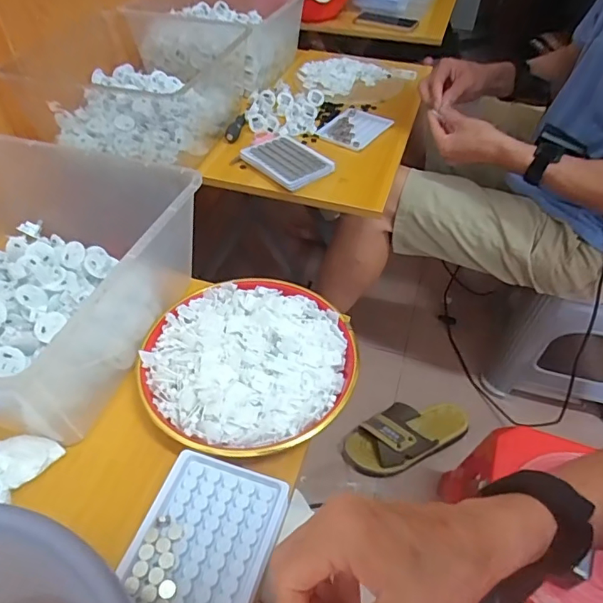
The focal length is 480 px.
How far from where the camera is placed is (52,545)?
28.5 cm

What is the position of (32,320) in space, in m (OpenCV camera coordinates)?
(-0.289, 0.021, 0.515)

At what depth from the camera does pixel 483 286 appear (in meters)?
1.219

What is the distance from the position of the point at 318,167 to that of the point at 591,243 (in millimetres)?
431

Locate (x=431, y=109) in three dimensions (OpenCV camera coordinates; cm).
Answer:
(21.5, -31.8, 79.4)

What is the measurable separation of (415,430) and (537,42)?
1347mm

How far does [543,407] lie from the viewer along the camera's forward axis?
1023 mm

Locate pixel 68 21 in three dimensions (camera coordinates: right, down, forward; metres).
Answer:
(-0.383, -0.461, 0.790)

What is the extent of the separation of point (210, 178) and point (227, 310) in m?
0.320

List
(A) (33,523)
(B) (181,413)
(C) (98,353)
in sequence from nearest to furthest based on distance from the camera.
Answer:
(A) (33,523) → (B) (181,413) → (C) (98,353)

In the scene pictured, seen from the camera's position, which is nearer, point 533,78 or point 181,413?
point 181,413

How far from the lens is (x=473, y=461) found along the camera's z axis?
0.861 metres

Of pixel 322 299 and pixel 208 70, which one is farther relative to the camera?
pixel 208 70

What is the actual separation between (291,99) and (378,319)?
21.67 inches

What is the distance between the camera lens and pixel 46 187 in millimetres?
611

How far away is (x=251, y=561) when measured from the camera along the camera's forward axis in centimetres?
35.1

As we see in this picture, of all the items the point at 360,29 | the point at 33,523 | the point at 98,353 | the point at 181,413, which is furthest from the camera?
the point at 360,29

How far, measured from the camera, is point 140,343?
518 millimetres

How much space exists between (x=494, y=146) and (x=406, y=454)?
0.561 metres

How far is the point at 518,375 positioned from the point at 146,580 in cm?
88.9

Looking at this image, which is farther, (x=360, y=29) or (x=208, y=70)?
(x=360, y=29)

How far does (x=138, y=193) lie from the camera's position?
58.0 centimetres

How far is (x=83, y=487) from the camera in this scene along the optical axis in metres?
0.429
